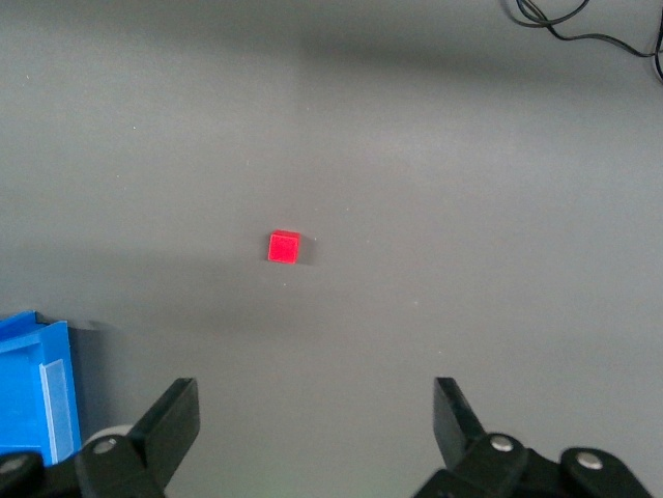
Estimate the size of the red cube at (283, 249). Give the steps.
Physical size ≈ 4.3 cm
Edge pixels: (281, 262), (286, 232)
Size in the image = √((286 − 281)² + (262 − 232)²) = 30 px
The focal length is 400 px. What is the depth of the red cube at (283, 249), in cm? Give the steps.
Distance = focal length × physical size / size in the image = 400 × 4.3 / 30 = 57.3 cm
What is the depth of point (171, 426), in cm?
12.7
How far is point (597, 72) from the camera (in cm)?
52.9
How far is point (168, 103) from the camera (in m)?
0.532
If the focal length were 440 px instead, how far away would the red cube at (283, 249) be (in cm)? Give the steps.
Distance = focal length × physical size / size in the image = 440 × 4.3 / 30 = 63.1 cm
